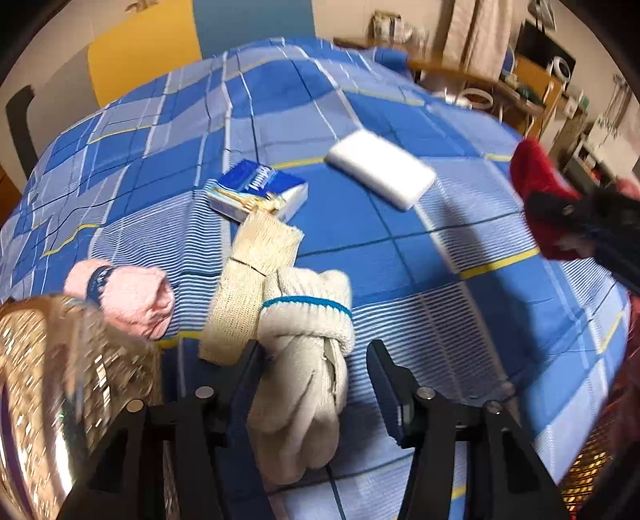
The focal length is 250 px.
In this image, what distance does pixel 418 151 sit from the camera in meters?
0.255

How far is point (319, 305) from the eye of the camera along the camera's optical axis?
126 millimetres

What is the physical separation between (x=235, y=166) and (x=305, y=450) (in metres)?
0.230

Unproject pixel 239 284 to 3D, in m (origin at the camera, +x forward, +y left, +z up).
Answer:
(0.146, 0.046, -0.003)

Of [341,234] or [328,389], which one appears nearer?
[328,389]

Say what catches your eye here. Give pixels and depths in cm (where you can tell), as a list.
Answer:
- beige knitted strip (247, 280): 14.9 cm
- shiny golden box (48, 380)
- blue plaid bedsheet (419, 272): 18.1 cm
- pink rolled sock (132, 296): 13.7 cm
- blue tissue pack (256, 192): 18.9 cm
- white soft pack (380, 167): 21.2 cm

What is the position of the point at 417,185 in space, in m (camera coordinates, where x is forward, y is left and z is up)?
(0.206, -0.097, 0.089)

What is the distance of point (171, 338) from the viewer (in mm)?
152

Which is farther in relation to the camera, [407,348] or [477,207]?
[477,207]

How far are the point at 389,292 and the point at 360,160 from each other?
0.134m

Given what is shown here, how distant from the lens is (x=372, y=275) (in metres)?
0.180

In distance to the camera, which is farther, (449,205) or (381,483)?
(449,205)

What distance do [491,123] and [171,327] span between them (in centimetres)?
62.5

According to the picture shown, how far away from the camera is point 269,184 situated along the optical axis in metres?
0.193

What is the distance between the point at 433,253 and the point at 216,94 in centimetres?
46.3

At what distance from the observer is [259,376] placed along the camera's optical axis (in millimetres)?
107

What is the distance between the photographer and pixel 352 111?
284 millimetres

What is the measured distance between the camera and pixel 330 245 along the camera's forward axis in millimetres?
193
